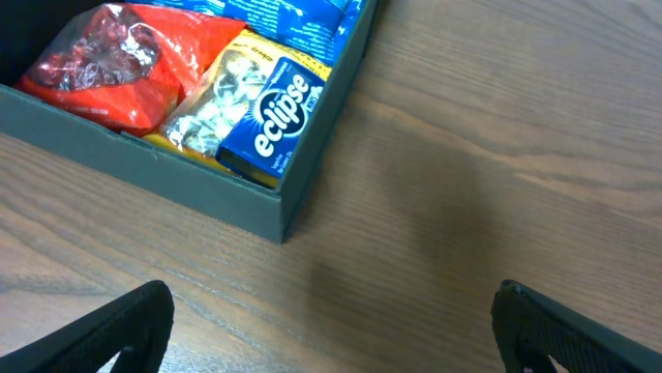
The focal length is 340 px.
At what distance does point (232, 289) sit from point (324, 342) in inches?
2.45

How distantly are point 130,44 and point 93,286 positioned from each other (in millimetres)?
151

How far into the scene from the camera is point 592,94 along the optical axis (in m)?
0.306

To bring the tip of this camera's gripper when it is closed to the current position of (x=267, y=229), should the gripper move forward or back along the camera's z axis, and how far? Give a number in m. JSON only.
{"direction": "forward", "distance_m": 0.096}

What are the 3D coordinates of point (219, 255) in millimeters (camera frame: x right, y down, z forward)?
(-67, 43, 207)

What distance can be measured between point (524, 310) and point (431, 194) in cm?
16.6

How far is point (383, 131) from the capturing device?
10.24 inches

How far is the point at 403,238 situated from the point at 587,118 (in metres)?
0.212

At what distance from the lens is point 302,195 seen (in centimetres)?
22.2

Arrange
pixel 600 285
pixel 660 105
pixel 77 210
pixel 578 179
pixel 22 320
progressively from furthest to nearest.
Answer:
pixel 660 105 > pixel 578 179 > pixel 600 285 > pixel 77 210 > pixel 22 320

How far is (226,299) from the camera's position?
0.645ft

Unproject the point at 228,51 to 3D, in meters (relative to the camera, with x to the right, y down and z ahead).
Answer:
(-0.067, -0.090, 0.225)

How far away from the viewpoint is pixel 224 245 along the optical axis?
0.210 m

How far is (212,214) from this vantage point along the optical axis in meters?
0.208

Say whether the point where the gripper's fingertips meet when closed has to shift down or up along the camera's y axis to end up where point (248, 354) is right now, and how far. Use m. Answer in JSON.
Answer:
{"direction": "down", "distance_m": 0.060}

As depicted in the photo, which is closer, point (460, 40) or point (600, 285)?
point (600, 285)

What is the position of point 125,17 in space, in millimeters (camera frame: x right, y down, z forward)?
(-131, -109, 215)

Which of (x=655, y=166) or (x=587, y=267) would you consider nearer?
(x=587, y=267)

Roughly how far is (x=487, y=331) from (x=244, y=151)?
18.1 centimetres

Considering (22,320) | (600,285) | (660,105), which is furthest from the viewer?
(660,105)

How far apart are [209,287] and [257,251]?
0.034 metres

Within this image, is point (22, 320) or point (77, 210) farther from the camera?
point (77, 210)

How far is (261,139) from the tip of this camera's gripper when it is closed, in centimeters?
10.3

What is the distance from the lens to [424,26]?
317 mm

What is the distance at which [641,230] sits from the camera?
9.89 inches

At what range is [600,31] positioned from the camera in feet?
1.140

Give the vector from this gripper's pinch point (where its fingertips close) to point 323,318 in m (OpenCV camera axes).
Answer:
(-0.003, 0.044, 0.104)
